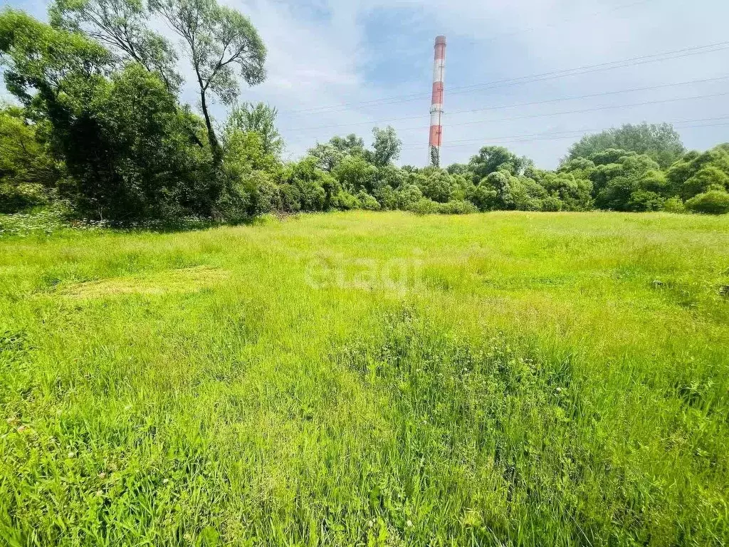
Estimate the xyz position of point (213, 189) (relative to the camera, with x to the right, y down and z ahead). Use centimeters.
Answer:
(-946, -526, 1777)

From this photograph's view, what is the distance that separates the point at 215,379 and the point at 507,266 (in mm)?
7289

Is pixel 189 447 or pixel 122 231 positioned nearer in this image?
pixel 189 447

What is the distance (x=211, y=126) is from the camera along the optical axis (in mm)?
17938

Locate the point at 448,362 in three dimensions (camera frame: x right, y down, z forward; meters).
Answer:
(0.96, 1.02, 3.24)

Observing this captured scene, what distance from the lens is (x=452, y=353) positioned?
135 inches

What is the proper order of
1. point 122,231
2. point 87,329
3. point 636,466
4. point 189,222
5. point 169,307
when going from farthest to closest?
point 189,222 > point 122,231 > point 169,307 > point 87,329 > point 636,466

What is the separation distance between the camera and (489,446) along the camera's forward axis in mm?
2221

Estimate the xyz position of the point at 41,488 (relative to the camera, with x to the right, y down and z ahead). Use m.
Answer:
(-1.97, 1.31, 1.72)

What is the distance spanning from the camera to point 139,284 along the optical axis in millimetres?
6484

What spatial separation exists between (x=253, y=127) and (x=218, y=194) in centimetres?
2466

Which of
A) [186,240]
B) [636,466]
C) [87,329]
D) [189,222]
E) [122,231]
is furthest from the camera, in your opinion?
[189,222]

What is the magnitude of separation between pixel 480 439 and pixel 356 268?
18.1 feet

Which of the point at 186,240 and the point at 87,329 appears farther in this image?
the point at 186,240

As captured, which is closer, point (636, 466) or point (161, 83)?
point (636, 466)

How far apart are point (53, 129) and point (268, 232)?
34.6 feet

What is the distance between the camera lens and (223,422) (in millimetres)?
2324

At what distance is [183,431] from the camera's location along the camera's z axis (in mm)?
2225

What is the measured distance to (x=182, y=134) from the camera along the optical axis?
15133mm

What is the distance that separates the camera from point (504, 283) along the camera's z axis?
6.63 m

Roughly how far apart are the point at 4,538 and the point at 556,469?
3287 mm

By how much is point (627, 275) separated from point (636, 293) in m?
1.66

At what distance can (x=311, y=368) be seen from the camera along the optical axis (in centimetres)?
316
